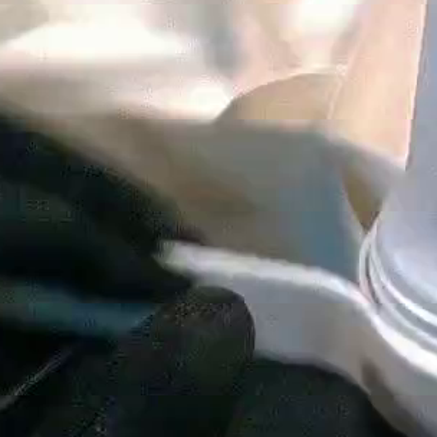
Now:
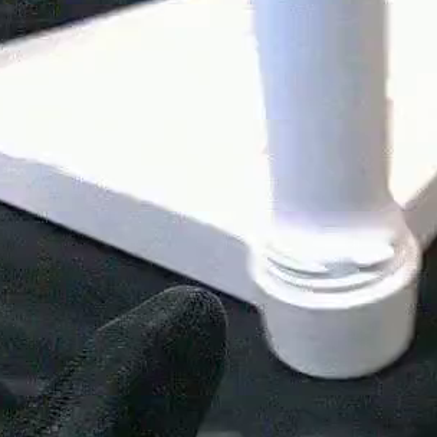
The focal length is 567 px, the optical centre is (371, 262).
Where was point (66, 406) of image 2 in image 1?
on the gripper
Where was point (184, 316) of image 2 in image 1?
on the gripper
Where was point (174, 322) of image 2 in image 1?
on the gripper
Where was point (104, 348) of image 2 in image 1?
on the gripper
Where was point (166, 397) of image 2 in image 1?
on the gripper
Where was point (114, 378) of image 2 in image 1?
on the gripper
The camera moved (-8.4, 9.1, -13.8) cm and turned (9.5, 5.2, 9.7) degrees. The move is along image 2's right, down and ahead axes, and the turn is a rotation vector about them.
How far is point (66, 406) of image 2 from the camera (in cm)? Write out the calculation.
In image 1: it moves with the camera, so can't triangulate
Estimated depth ≈ 6.4 cm
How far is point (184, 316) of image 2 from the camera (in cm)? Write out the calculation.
In image 1: it moves with the camera, so can't triangulate
Estimated depth ≈ 8.4 cm
